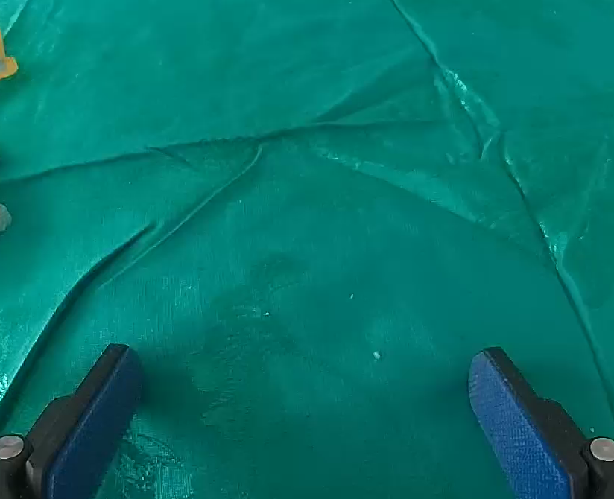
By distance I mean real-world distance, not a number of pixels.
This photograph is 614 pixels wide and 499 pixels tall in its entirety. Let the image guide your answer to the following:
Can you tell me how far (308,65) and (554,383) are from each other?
162 mm

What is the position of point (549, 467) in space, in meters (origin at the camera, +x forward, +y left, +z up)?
(0.068, -0.044, -0.040)

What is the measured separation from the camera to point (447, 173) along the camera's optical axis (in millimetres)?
158

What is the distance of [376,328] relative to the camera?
12.5 centimetres

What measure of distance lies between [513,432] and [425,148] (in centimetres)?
11.0

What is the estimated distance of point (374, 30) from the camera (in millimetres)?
216

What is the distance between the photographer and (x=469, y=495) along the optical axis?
98 millimetres

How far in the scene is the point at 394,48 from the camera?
205mm

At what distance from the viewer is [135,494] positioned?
0.098m

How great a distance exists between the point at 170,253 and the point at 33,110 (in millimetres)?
119

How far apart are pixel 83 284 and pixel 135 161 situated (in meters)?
0.053

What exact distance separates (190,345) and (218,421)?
0.023 meters

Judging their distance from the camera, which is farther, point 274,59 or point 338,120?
point 274,59

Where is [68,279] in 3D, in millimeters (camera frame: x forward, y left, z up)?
(132, 75, -10)

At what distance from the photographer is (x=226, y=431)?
109 millimetres

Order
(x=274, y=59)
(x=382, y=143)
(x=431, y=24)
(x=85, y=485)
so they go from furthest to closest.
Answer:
(x=431, y=24) → (x=274, y=59) → (x=382, y=143) → (x=85, y=485)

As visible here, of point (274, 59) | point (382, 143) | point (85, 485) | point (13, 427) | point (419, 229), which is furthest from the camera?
point (274, 59)

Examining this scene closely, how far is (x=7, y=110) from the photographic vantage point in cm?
18.5

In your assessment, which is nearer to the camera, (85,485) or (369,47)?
(85,485)

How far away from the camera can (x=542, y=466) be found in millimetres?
71

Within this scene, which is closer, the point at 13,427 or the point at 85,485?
the point at 85,485

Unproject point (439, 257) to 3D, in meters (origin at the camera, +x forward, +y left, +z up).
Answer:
(0.138, -0.041, -0.003)

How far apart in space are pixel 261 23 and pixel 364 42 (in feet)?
0.183
